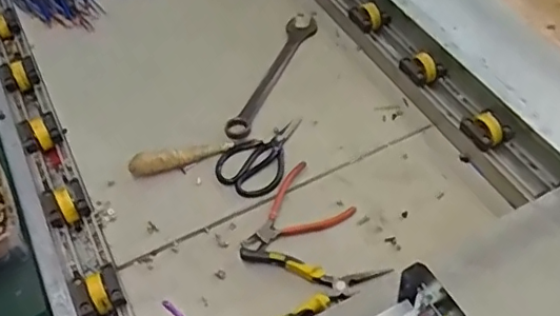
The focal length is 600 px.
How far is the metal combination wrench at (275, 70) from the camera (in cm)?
98.3
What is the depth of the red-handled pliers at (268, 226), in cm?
79.5
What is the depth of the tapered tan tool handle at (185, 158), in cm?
86.2
